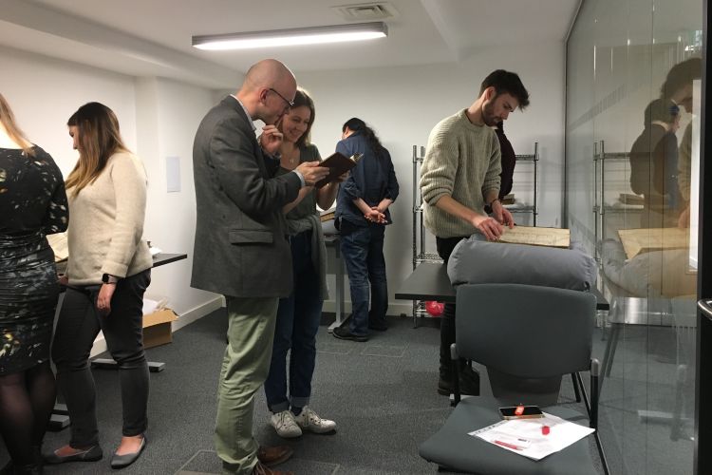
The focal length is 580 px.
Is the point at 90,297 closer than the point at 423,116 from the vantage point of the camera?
Yes

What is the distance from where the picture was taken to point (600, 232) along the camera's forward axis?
2.44 m

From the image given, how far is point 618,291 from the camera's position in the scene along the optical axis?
202 cm

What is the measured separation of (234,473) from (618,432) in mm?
1319

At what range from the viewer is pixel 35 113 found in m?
3.48

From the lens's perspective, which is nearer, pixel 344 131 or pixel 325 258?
pixel 325 258

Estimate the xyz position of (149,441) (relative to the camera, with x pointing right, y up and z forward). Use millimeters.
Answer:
(-916, -903, 2568)

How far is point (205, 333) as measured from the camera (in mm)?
4379

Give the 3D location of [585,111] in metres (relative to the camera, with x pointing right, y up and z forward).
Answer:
(1.25, 0.68, 3.14)

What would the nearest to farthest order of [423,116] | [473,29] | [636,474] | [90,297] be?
[636,474] → [90,297] → [473,29] → [423,116]

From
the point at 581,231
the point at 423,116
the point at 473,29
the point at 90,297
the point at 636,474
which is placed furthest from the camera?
the point at 423,116

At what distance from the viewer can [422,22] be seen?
3.36 m

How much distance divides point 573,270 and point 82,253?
1.82 meters

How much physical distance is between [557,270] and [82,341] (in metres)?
1.82

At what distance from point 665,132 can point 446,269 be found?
121cm

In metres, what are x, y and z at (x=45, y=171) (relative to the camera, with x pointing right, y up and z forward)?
(-1.09, 0.23, 2.03)

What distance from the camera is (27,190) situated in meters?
1.97

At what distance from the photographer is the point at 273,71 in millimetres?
1835

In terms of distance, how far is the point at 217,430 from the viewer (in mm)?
1915

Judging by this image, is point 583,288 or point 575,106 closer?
point 583,288

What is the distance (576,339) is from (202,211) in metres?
1.22

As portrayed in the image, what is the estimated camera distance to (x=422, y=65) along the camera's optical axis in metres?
4.72

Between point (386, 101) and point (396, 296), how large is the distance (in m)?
3.12
